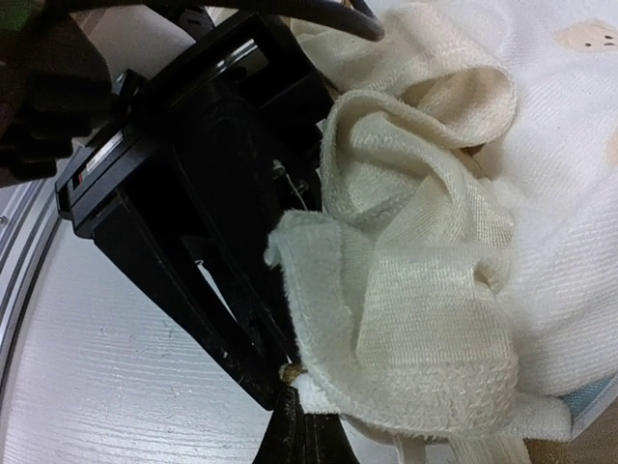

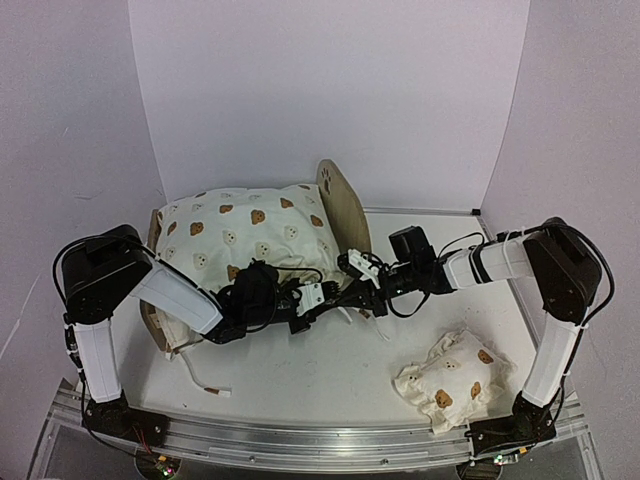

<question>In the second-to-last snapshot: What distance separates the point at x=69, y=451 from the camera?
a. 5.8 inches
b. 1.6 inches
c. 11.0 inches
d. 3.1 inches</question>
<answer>a</answer>
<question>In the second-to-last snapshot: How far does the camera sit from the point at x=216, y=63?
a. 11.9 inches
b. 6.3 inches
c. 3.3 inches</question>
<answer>c</answer>
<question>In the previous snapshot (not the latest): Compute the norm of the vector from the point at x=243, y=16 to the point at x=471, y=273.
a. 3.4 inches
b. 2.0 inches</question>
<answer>a</answer>
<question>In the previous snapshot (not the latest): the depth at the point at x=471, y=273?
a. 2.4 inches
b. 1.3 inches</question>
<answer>a</answer>
